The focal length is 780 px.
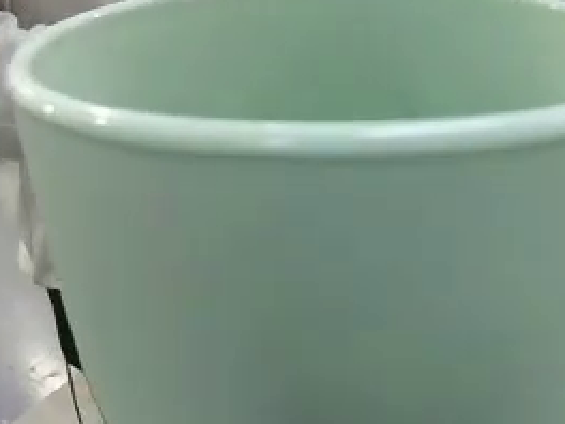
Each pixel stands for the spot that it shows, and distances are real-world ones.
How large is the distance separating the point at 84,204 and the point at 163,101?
0.04 meters

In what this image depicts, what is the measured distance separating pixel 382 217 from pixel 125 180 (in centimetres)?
2.0

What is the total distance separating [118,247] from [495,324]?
0.03 m

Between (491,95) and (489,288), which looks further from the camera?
(491,95)

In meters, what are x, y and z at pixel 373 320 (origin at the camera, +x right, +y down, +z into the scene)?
(0.007, 0.009, 0.061)

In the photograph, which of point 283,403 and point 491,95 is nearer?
point 283,403

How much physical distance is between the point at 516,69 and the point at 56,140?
66mm

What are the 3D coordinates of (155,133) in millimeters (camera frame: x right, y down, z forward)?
(-9, -6, 57)

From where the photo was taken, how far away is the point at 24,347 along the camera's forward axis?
1921 mm

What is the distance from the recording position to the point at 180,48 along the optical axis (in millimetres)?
107

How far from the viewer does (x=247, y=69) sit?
114 mm

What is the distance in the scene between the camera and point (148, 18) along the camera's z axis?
102 mm

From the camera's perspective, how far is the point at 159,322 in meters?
0.07

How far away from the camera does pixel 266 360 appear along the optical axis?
64 mm

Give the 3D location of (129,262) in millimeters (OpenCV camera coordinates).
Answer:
(-13, 4, 64)

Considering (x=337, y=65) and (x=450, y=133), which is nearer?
(x=450, y=133)

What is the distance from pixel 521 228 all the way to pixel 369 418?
0.85 inches

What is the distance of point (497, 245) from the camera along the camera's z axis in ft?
0.19

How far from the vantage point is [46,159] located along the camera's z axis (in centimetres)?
6.6

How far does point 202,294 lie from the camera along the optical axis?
0.203 ft

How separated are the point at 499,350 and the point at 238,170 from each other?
0.03m
